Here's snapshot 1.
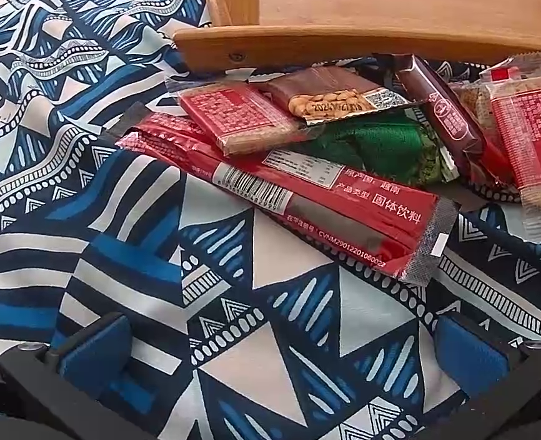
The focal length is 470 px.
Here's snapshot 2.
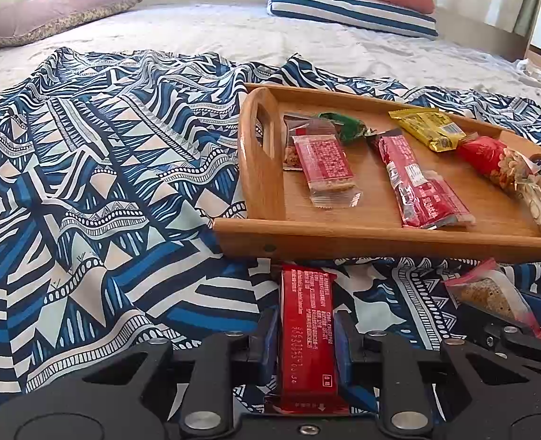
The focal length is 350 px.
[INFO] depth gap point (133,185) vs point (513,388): 19.7 cm
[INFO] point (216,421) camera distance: 5.9 cm
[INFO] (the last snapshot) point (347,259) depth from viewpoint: 20.8 cm
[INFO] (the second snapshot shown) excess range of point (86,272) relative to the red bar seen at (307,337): 3.3 cm
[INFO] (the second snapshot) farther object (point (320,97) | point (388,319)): point (320,97)
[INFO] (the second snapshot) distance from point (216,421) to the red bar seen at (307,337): 8.4 cm
